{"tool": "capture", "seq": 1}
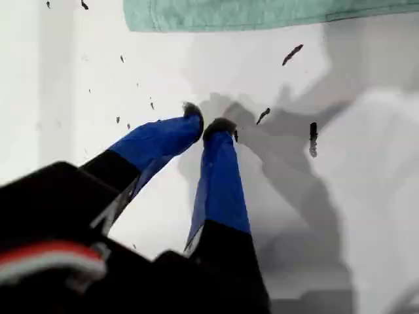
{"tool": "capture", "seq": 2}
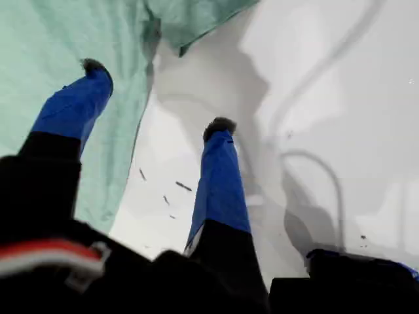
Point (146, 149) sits 279 millimeters from the camera.
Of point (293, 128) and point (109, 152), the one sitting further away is point (109, 152).
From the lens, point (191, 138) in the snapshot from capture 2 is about 246 millimeters away.
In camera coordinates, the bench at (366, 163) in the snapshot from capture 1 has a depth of 136 millimeters.
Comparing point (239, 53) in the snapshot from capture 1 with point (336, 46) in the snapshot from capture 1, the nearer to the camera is point (336, 46) in the snapshot from capture 1.
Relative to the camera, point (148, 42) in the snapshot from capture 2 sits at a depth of 210 millimeters.
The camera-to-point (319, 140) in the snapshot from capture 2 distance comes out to 193 millimeters.
